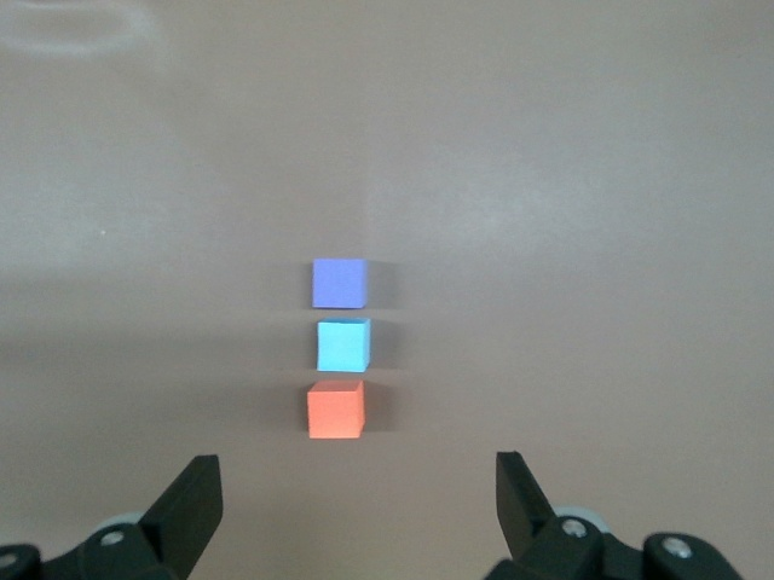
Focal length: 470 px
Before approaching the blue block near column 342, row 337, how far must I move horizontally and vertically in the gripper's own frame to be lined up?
left 4.4 cm, down 4.6 cm
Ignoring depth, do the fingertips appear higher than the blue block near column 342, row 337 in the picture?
no
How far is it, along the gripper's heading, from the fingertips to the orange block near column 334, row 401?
41.4 cm
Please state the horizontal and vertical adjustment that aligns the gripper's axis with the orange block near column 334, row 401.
left 5.5 cm, down 12.7 cm
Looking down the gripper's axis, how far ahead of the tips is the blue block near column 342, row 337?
41.9 cm
